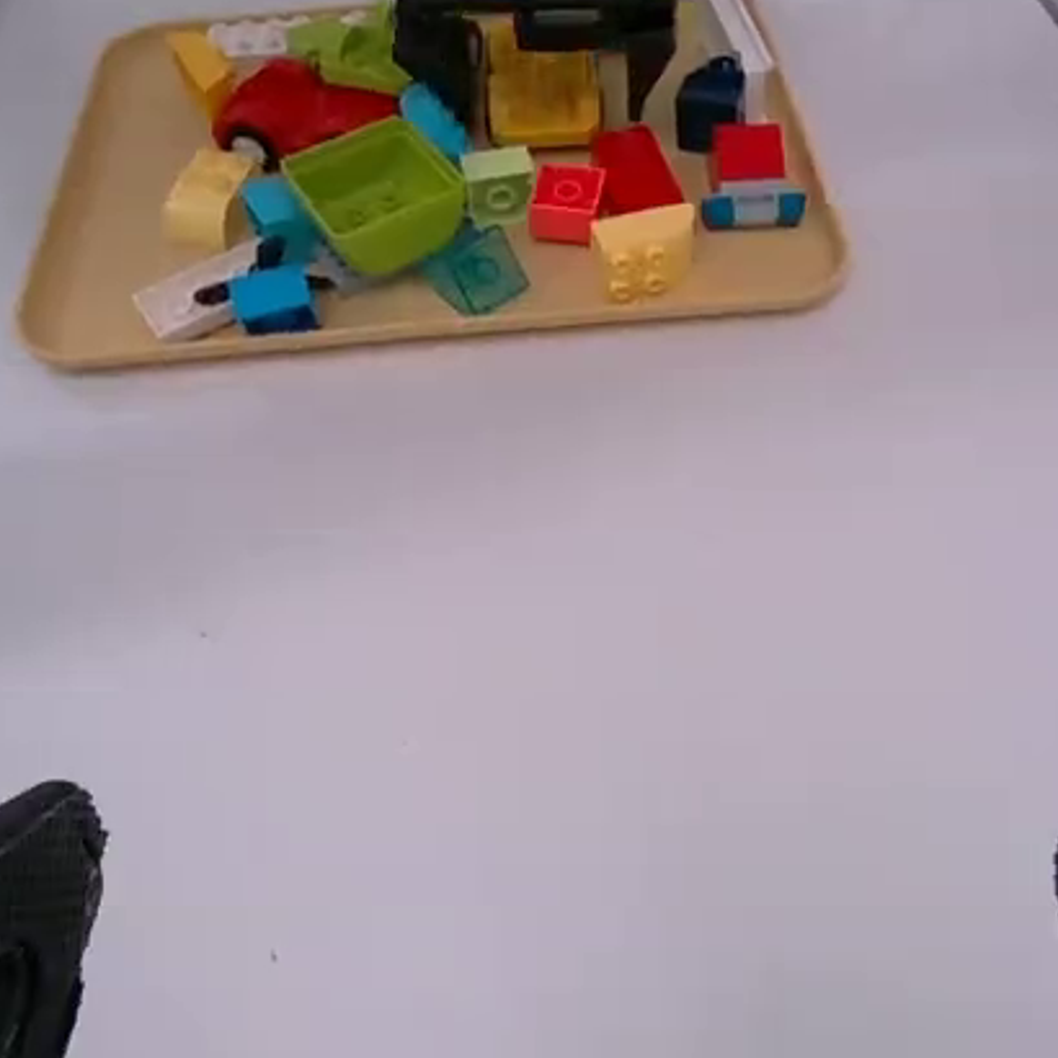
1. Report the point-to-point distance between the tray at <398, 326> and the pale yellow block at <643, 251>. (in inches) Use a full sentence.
distance from the tray to the pale yellow block at <643, 251> is roughly 4.4 inches
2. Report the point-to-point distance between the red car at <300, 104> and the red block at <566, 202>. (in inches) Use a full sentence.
distance from the red car to the red block at <566, 202> is roughly 6.0 inches
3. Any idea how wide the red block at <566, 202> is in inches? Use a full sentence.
A gripper closing on the red block at <566, 202> needs an opening of about 1.3 inches.
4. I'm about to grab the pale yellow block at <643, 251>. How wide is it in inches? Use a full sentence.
The pale yellow block at <643, 251> is approximately 1.6 inches in width.
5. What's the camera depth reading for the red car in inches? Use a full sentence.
The red car lies at roughly 20.1 inches from the camera.
